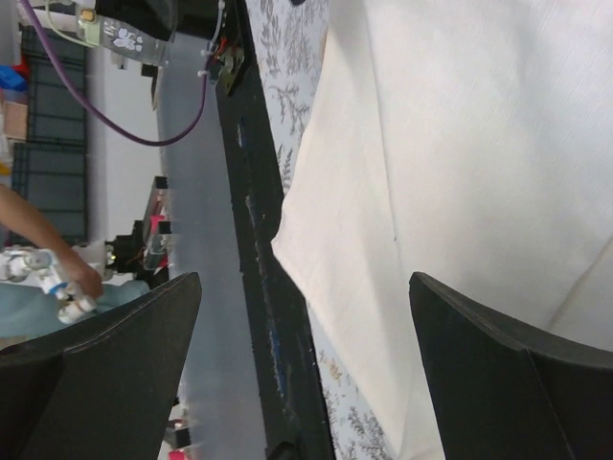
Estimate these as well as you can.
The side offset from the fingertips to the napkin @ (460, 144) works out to 7.1 cm to the right.
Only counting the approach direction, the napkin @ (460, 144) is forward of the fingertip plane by 6.0 cm.
